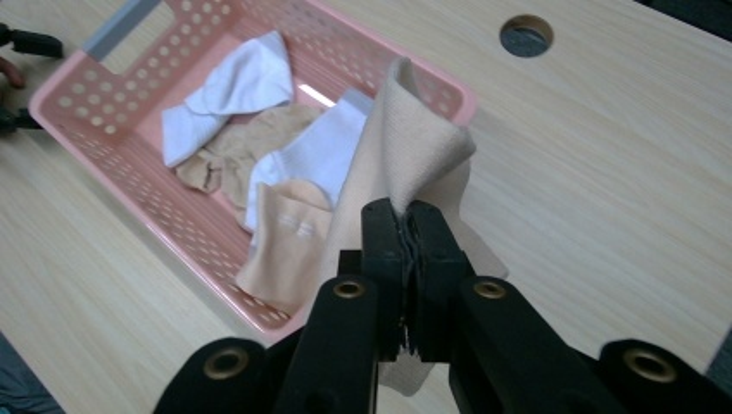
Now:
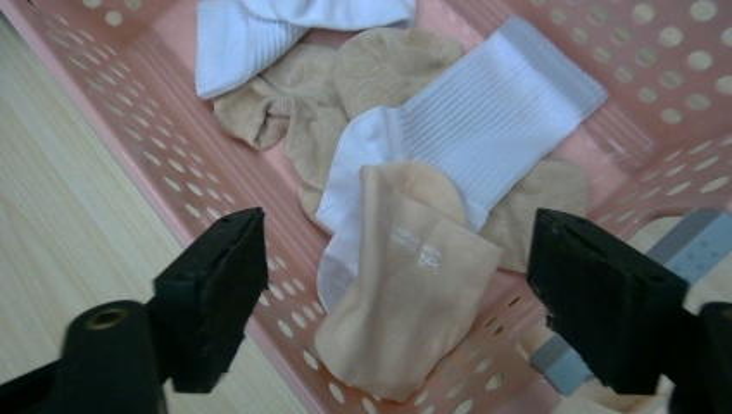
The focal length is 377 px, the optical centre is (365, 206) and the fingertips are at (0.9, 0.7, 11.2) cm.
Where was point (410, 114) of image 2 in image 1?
[287, 152]
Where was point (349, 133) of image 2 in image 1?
[257, 171]
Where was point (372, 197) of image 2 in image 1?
[261, 199]
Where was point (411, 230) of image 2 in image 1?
[292, 215]
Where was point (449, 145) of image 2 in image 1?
[317, 167]
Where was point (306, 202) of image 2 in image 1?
[238, 218]
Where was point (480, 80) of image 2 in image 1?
[332, 126]
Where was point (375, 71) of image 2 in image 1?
[269, 133]
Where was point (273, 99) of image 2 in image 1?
[211, 159]
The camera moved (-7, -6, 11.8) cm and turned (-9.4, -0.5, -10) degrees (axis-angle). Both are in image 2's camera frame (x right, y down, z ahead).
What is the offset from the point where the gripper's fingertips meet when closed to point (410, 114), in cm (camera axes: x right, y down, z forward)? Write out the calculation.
Same point in image 1: (287, 152)
Lens distortion: small
With the camera's turn undone = (287, 152) rotated by (9.4, 0.5, 10) degrees = (304, 74)
Disparity in x = 304 − 410 = -106 px
Pixels from centre = 304 − 365 = -61 px
Depth = (focal length × move right − pixels from centre × move ahead) ÷ disparity = (377 × (-7) − (-61) × 11.8) ÷ (-106) = (-2639 − (-719.8)) ÷ (-106) = -1919.2 ÷ (-106) = 18.1 cm
Right of the camera = (x − centre x) × depth ÷ focal length = (410 − 365) × 18.1 ÷ 377 = 2.2 cm
Down from the camera = (y − centre y) × depth ÷ focal length = (114 − 206) × 18.1 ÷ 377 = -4.4 cm
Offset = (right, down, depth) − fingertips = (2.2, -4.4, 18.1) − (0.9, 0.7, 11.2) = (1.3, -5.1, 6.9) cm
Would the fingertips close on that exact spot? no
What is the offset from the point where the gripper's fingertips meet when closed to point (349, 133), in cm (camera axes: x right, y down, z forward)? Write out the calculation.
Same point in image 1: (257, 171)
Lens distortion: small
With the camera's turn undone = (257, 171) rotated by (9.4, 0.5, 10) degrees = (270, 89)
Disparity in x = 270 − 349 = -79 px
Pixels from centre = 270 − 365 = -95 px
Depth = (focal length × move right − pixels from centre × move ahead) ÷ disparity = (377 × (-7) − (-95) × 11.8) ÷ (-79) = (-2639 − (-1121)) ÷ (-79) = -1518 ÷ (-79) = 19.2 cm
Right of the camera = (x − centre x) × depth ÷ focal length = (349 − 365) × 19.2 ÷ 377 = -0.8 cm
Down from the camera = (y − centre y) × depth ÷ focal length = (133 − 206) × 19.2 ÷ 377 = -3.7 cm
Offset = (right, down, depth) − fingertips = (-0.8, -3.7, 19.2) − (0.9, 0.7, 11.2) = (-1.7, -4.4, 8.0) cm
Would the fingertips close on that exact spot? no
